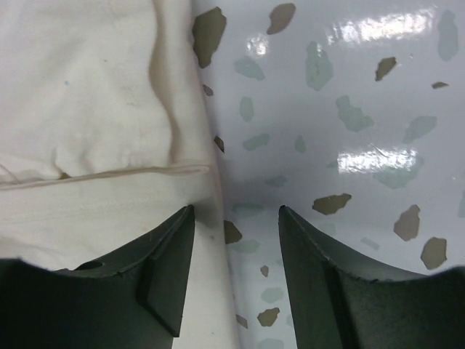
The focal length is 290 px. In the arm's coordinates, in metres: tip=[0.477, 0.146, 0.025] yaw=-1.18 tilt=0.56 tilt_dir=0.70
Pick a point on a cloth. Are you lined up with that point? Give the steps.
Cloth: at (102, 103)
Going straight down, the gripper lands at: (238, 205)
Error right in the image: about -0.066 m
Error up in the image: about 0.054 m
Image right, in the arm's axes = (cos(yaw), sin(yaw)) = (cos(-1.18), sin(-1.18)) = (0.381, -0.925)
Image up, in the arm's axes = (-sin(yaw), cos(yaw)) = (0.925, 0.381)
Move = error right * image right + error up * image up = -0.066 * (0.381, -0.925) + 0.054 * (0.925, 0.381) = (0.025, 0.082) m
Target = tip + move = (0.477, 0.146) + (0.025, 0.082) = (0.502, 0.228) m
Distance to move = sqrt(0.025^2 + 0.082^2) = 0.086 m
Lined up (within 0.02 m)? 0.086 >= 0.02, so no
